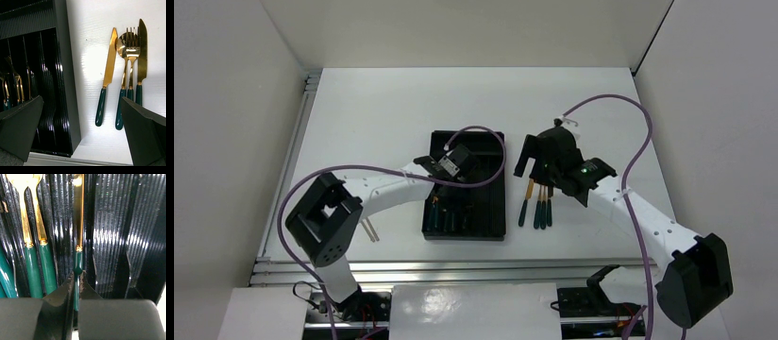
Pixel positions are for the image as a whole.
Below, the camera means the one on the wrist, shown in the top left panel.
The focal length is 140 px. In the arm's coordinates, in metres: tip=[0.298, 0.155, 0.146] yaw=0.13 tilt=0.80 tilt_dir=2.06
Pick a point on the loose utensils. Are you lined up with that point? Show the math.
Loose utensils: pixel (132, 48)
Where the gripper would land if it went straight down: (105, 83)
Offset right in the image ≈ 0.047 m
Offset up in the image ≈ 0.065 m
Image right, in the arm's axes = (cos(yaw), sin(yaw)) = (cos(0.13), sin(0.13)) = (0.992, 0.130)
Image up, in the arm's axes = (-sin(yaw), cos(yaw)) = (-0.130, 0.992)
Move = offset right × image right + offset up × image up = 0.047 × (0.992, 0.130) + 0.065 × (-0.130, 0.992) = (0.038, 0.071) m
Goal = tip + move = (0.298, 0.155) + (0.038, 0.071) = (0.336, 0.226) m
Distance to move = √(0.038² + 0.071²) = 0.081 m
Lined up (within 0.02 m)? 0.081 ≥ 0.02, so no
